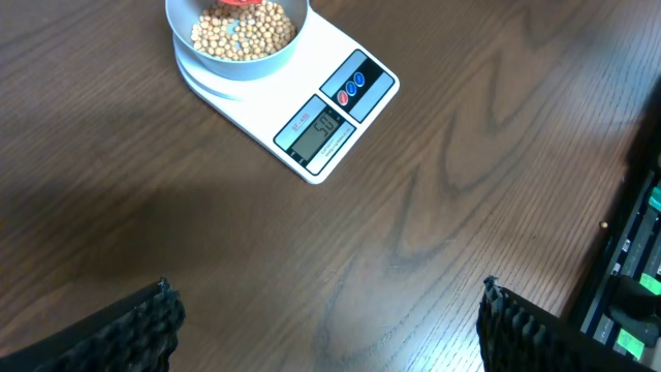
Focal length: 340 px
Operator: Determine if the white scale located at x=321, y=94 is positioned left of the end effector. Yes or no?
Robot: yes
Operator: Please tell me how far I should go up or down in the end effector's frame to center on the white scale located at x=321, y=94. Use cm.
Robot: up: 0.5 centimeters
Operator: Quick check: fingertips to the white scale located at x=321, y=94, along the approach axis, how far? Use cm.
Robot: 27.7 centimeters
